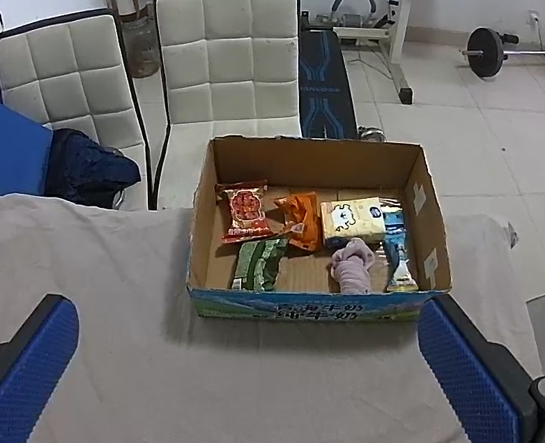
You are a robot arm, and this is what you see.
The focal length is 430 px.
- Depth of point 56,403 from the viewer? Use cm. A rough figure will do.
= 51
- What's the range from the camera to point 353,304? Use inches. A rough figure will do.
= 21
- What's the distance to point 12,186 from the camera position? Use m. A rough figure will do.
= 0.93
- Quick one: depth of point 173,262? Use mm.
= 655
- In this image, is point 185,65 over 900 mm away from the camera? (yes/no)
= Yes.
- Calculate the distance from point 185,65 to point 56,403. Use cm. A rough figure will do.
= 96
